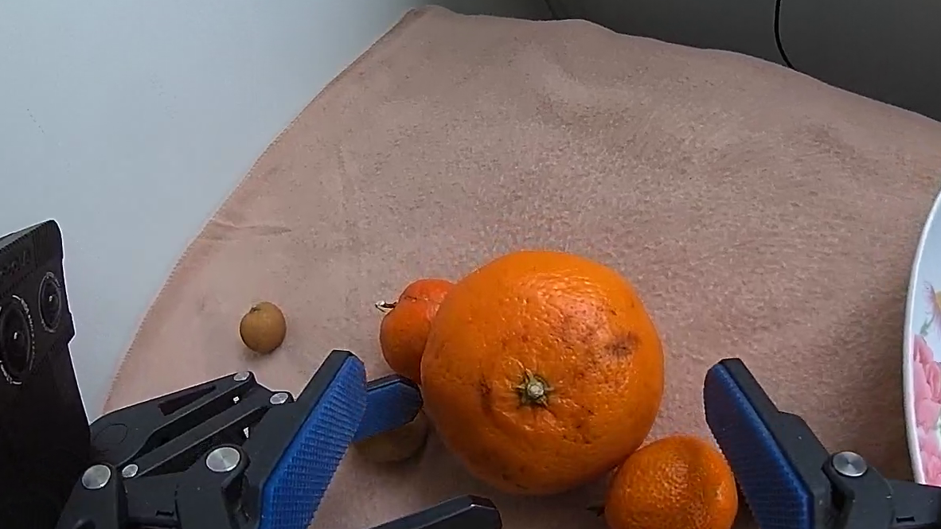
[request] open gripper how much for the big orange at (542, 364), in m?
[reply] 0.068 metres
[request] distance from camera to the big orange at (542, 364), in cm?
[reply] 11.9 centimetres from the camera.
